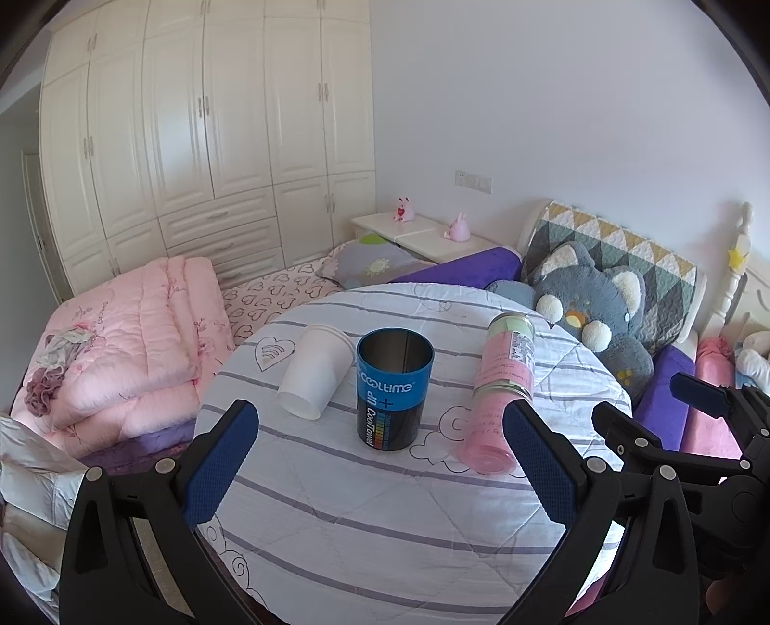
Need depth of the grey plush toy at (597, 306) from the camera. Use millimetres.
Depth: 691 millimetres.
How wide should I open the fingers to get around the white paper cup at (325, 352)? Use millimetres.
59 millimetres wide.
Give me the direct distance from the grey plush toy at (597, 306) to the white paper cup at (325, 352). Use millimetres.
I'd say 793 millimetres.
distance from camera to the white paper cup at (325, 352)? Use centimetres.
31.5 centimetres from the camera.
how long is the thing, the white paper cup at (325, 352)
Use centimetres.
close to 10.6 centimetres
